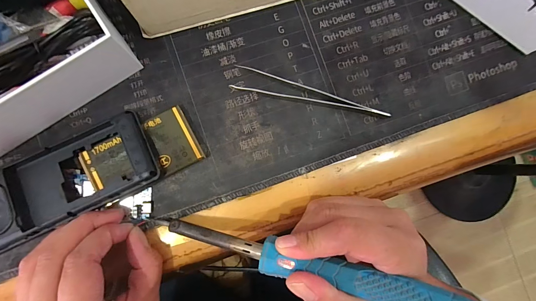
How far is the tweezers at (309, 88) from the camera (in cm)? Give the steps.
Edge pixels: (228, 85), (391, 114)
True size across the view ≈ 13.3 cm
Size in pixels = √((391 - 228)² + (114 - 85)²) = 166 px
Focal length ≈ 270 px
Depth = focal length × true size / size in pixels = 270 × 13.3 / 166 = 21.6 cm
